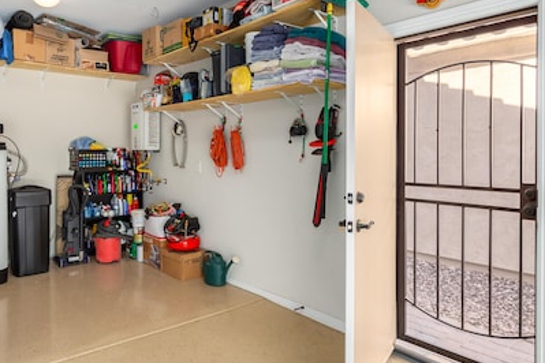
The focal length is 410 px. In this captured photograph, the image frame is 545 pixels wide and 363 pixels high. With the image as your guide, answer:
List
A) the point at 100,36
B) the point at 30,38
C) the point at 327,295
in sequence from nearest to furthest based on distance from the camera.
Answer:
the point at 327,295 → the point at 30,38 → the point at 100,36

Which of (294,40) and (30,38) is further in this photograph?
(30,38)

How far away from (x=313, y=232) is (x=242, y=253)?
3.00ft

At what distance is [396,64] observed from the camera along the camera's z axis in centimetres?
275

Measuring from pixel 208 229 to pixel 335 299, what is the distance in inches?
63.6

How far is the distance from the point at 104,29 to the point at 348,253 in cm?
376

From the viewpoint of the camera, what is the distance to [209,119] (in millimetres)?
4125

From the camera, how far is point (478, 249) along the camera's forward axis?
5.26m

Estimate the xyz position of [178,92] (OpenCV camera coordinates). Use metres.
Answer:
(-0.92, -0.87, 3.88)

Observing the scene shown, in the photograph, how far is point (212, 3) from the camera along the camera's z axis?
3758mm

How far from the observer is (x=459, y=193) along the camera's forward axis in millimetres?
5093

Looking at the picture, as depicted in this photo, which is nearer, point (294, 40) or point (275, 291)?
point (294, 40)

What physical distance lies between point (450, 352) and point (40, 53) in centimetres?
430

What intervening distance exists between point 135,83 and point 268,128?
2.51m

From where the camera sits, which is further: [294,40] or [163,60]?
[163,60]

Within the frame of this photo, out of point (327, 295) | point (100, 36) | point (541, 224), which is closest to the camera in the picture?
point (541, 224)

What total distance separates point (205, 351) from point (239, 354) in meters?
0.22

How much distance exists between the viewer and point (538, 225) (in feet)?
7.18

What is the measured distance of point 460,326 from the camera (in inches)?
129

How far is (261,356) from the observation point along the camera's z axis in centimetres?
267

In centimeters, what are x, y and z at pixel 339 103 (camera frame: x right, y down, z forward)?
(46, -56, 297)

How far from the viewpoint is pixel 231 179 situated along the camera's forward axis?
3.94 m

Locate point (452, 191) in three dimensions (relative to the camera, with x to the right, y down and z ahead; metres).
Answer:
(2.06, 0.10, 5.14)
